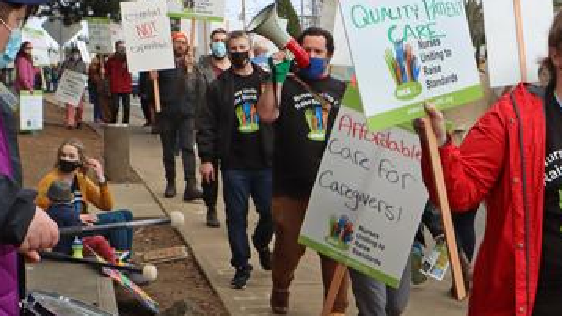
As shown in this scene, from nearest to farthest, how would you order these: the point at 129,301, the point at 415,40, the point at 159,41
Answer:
the point at 415,40 < the point at 129,301 < the point at 159,41

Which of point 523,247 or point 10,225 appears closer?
point 10,225

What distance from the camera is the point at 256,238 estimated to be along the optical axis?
25.2ft

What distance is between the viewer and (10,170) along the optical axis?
2.24 meters

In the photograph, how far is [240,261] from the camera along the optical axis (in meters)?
7.22

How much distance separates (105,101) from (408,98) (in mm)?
18377

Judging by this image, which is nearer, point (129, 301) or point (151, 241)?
point (129, 301)

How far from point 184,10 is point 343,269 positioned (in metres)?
7.60

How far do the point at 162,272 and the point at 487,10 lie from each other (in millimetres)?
4753

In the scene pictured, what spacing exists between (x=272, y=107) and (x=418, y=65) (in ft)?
9.08

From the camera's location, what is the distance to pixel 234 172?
7.33 meters

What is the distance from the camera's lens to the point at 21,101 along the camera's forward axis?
58.6 feet

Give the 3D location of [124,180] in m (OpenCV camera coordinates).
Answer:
(-2.23, 0.32, 13.06)

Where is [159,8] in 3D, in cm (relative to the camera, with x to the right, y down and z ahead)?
(-160, -197, 1207)

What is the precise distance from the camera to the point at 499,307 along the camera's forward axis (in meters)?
2.85

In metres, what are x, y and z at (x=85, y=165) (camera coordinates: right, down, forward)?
(-1.49, 0.06, 6.97)

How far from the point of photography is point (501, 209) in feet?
9.52

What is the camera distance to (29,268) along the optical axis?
241 inches

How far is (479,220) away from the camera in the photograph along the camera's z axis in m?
9.59

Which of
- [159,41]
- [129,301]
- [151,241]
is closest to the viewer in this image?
[129,301]

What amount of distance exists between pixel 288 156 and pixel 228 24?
38.7ft

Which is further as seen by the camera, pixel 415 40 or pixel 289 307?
pixel 289 307

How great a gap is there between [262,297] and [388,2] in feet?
12.4
